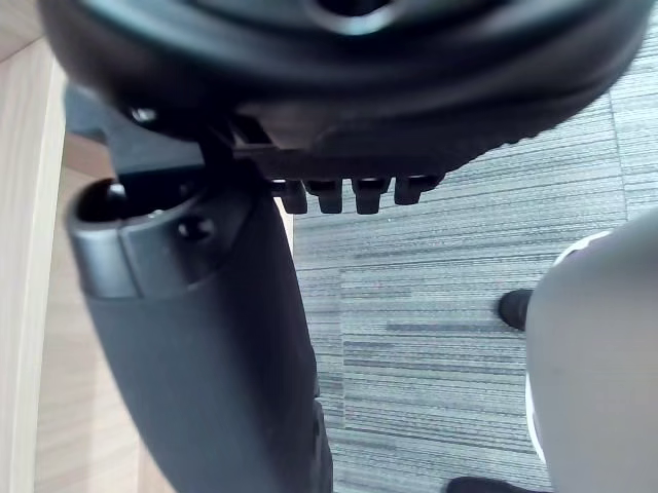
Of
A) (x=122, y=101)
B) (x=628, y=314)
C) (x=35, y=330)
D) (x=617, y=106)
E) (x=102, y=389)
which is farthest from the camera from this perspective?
(x=102, y=389)

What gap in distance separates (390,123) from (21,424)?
1.272ft

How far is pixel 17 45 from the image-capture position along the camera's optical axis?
0.30m

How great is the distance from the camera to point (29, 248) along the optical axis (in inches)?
11.01

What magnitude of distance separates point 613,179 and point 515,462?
49.0 cm

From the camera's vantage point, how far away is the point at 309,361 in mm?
86

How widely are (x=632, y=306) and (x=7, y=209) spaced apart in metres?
0.50

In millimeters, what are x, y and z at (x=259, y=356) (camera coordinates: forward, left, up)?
(62, 15, -21)

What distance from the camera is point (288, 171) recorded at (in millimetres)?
70

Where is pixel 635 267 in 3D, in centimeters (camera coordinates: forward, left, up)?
(15.4, -15.0, -0.8)

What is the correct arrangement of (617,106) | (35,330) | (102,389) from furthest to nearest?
(102,389) → (617,106) → (35,330)

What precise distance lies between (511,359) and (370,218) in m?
0.36

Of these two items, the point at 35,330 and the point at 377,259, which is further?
the point at 377,259

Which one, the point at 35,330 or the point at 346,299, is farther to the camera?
the point at 346,299

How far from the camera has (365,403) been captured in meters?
0.61

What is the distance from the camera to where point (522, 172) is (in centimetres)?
55.5

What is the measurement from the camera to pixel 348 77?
0.147 ft

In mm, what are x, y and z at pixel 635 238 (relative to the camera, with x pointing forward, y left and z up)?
(162, -157, 7)

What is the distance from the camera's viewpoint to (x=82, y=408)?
597 millimetres

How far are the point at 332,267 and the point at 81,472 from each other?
2.058 ft

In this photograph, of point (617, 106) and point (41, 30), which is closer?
point (41, 30)

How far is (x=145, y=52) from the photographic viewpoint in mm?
41
